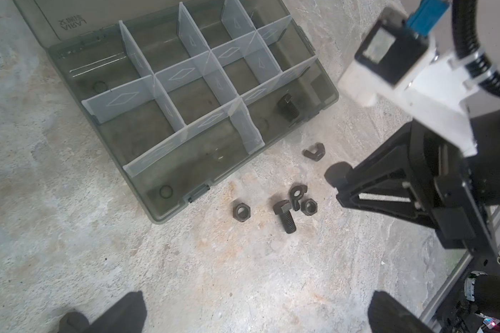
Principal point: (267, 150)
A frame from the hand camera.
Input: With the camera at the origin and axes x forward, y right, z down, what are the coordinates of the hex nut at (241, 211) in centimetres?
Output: (31.7, -2.2, 5.7)
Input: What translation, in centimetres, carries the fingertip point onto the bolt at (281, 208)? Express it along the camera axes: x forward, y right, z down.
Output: (22.3, 3.2, 0.2)
